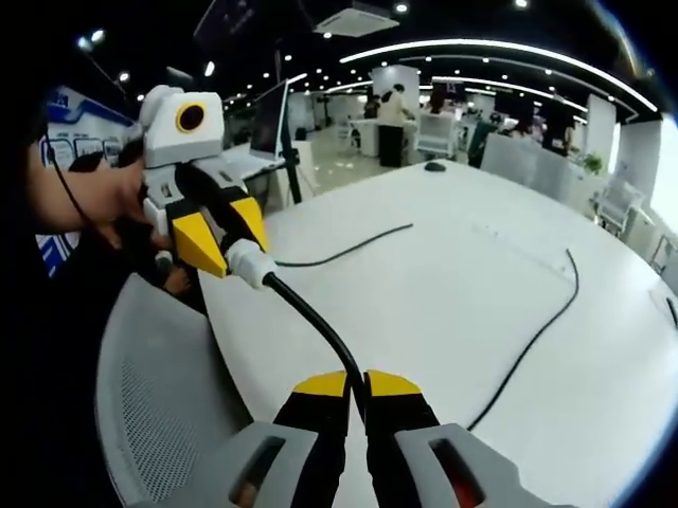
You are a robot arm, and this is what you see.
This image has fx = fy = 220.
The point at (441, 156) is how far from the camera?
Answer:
2.532 m from the camera.
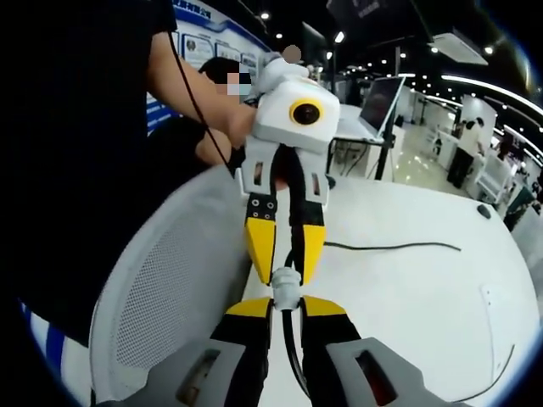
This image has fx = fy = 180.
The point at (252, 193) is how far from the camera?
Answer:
0.139 m from the camera.
